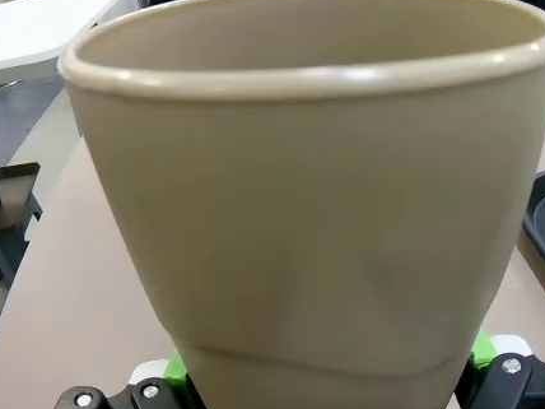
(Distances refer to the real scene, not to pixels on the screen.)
point-to-point distance the spot at pixel (544, 333)–the spot at pixel (229, 342):
19.9 centimetres
extra depth of the spot at pixel (0, 60) over the spot at pixel (509, 227):
57.0 centimetres
depth of the spot at pixel (544, 333):
20.0 centimetres
